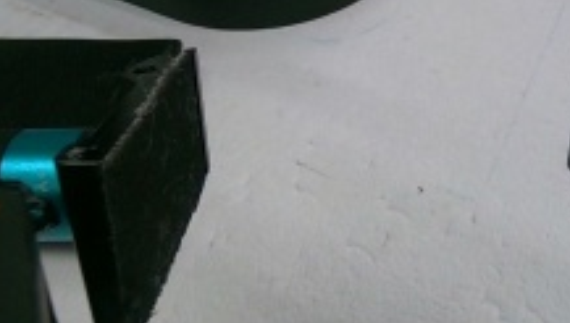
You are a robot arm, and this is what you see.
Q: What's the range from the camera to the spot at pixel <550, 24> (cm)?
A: 24.7
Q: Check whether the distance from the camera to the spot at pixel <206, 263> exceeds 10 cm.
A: yes
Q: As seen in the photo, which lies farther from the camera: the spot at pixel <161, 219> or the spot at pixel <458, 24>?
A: spot at pixel <458, 24>
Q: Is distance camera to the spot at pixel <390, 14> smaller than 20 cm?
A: no
